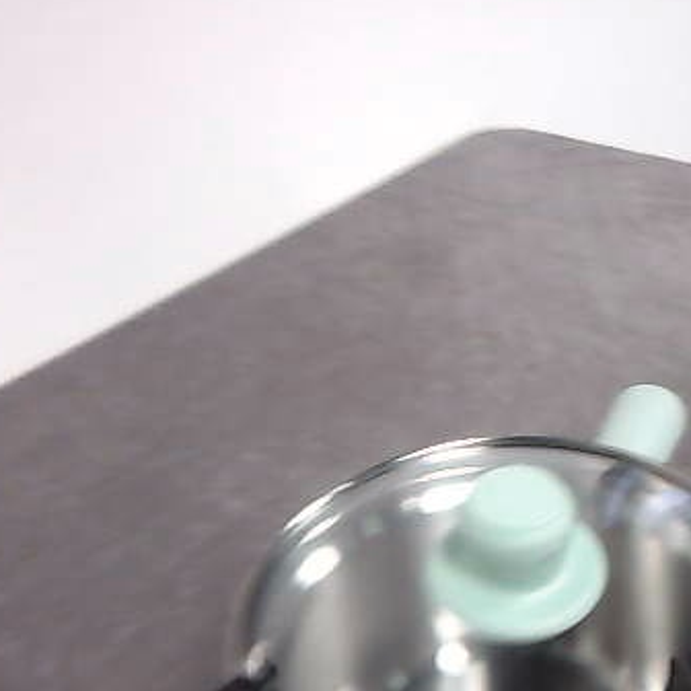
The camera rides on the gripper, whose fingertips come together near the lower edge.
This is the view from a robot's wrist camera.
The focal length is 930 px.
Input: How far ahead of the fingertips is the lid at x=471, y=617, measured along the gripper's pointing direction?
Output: Roughly 0.113 m
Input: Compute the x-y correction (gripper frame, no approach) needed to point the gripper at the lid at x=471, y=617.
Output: Left 0.003 m, then down 0.055 m
